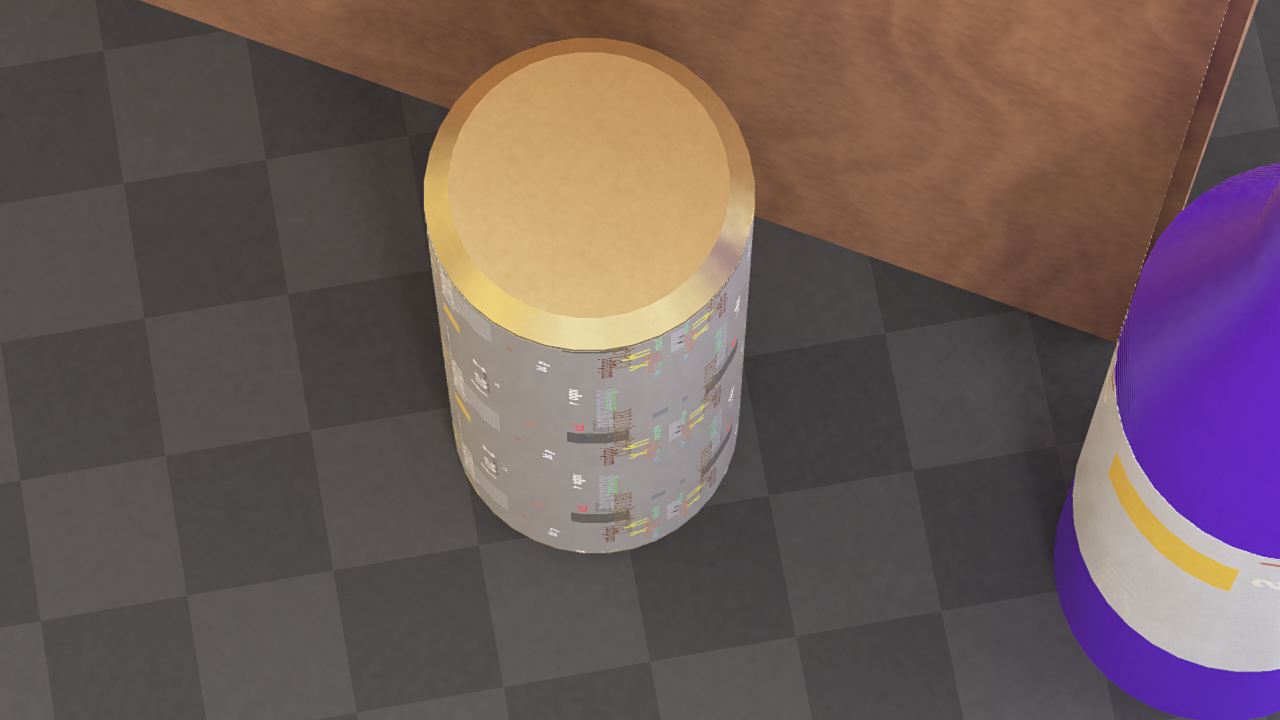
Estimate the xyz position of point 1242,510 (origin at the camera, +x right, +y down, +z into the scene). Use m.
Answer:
(0.094, 0.023, 0.720)

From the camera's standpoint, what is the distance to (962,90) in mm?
778

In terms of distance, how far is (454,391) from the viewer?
2.652ft

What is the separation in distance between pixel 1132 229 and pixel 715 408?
0.080 metres

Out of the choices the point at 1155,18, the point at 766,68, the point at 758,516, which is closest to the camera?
the point at 1155,18

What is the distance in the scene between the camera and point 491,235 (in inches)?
28.91

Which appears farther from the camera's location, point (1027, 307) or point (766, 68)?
point (1027, 307)

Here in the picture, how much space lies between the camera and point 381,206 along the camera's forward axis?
2.879 feet

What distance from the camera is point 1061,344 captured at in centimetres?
87.0

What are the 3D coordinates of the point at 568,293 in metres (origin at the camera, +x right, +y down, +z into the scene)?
(-0.011, -0.011, 0.731)

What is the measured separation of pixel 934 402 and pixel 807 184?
5.0 cm

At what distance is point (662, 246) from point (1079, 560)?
0.414 ft

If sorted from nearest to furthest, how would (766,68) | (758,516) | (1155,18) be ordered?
(1155,18) → (766,68) → (758,516)

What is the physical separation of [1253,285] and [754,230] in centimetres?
20.2

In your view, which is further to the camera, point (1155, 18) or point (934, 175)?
point (934, 175)

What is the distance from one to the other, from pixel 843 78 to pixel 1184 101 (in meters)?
0.070

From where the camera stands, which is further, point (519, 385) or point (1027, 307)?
point (1027, 307)

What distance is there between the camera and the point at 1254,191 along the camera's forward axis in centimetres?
70.3

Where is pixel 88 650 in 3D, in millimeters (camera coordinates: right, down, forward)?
(-102, 54, 852)

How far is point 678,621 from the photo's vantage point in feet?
2.801

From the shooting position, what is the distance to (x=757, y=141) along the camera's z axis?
2.750 ft

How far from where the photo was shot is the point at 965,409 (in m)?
0.866

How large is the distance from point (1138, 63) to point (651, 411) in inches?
3.98
